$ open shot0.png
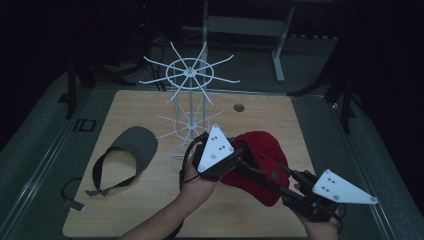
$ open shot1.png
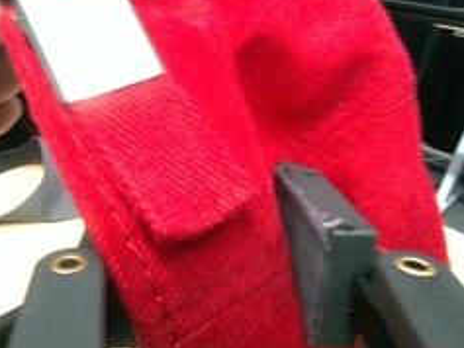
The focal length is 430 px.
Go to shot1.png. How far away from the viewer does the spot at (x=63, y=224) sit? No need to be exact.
About 50 cm
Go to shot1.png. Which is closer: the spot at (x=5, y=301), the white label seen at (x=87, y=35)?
The white label seen at (x=87, y=35)
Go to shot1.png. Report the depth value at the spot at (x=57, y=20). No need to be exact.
About 10 cm
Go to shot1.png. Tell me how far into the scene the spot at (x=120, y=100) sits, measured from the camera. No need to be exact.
About 10 cm
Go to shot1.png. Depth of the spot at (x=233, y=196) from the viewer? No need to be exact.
About 10 cm
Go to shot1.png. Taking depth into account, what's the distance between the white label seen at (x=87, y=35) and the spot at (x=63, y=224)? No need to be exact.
About 45 cm
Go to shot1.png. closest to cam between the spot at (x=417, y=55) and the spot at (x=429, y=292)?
The spot at (x=429, y=292)
